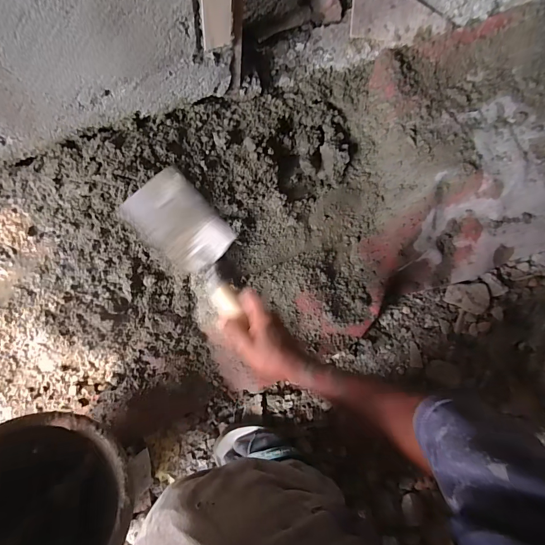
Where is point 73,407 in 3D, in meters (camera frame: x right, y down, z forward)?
(-0.351, 0.239, 0.579)

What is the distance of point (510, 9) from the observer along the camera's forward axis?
0.798 m

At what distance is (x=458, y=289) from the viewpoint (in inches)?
30.84

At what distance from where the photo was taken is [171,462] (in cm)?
59.4

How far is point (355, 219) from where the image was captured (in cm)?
74.8

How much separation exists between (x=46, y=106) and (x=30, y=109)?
2.2 cm

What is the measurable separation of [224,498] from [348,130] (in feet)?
2.381

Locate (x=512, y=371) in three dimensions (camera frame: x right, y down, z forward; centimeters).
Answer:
(52.8, 22.0, 79.5)

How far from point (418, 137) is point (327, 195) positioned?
0.208 m

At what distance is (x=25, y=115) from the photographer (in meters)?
0.495

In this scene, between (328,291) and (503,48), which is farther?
(503,48)

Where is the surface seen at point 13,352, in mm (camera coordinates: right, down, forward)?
(-437, 134, 550)

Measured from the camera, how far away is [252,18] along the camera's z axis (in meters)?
0.688

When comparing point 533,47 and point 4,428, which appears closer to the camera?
point 4,428

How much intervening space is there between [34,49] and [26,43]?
0.44 inches

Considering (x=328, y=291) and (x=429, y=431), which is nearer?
(x=429, y=431)

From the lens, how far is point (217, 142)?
64.7cm

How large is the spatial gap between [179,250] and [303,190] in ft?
1.179

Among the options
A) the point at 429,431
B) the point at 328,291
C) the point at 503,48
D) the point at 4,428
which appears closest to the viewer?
the point at 429,431

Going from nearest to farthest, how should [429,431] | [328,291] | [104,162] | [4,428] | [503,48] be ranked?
1. [429,431]
2. [4,428]
3. [104,162]
4. [328,291]
5. [503,48]

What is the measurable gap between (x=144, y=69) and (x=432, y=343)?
75.6 centimetres

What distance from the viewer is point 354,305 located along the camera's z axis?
2.359ft

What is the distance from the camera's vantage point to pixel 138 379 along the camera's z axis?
24.23 inches
